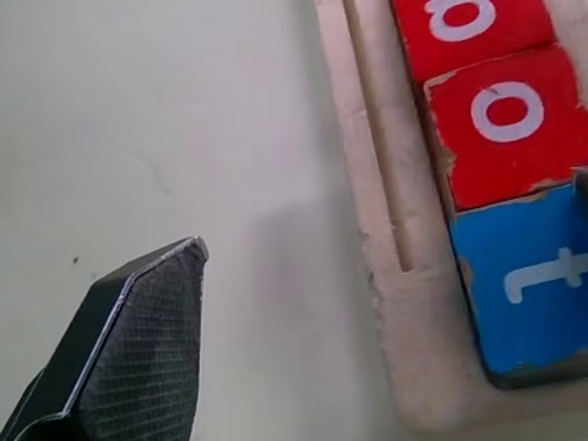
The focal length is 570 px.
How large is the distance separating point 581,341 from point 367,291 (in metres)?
0.041

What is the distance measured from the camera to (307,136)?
131mm

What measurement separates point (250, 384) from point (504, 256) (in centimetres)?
5.7

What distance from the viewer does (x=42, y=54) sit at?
0.514 feet

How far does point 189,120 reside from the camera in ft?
0.462

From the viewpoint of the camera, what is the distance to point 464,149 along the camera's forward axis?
4.38 inches

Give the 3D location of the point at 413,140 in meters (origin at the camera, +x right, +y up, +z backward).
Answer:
(0.026, 0.017, -0.119)

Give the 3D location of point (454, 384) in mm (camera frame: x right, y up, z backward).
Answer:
(30, -31, -104)

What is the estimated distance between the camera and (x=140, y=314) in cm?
7.8

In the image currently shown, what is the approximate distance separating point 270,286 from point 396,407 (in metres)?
0.036

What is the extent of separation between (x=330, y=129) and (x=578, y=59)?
0.057 metres

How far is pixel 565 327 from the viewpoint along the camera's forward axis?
97mm

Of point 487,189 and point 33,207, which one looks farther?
point 33,207

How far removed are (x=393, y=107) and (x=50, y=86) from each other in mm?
92

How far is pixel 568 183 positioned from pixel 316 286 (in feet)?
0.179

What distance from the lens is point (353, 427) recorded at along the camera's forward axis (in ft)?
0.363

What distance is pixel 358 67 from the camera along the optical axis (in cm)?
12.8

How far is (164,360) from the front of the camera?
8.3 cm

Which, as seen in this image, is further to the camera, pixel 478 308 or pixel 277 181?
pixel 277 181

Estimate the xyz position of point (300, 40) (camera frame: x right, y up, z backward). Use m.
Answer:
(0.002, 0.045, -0.139)
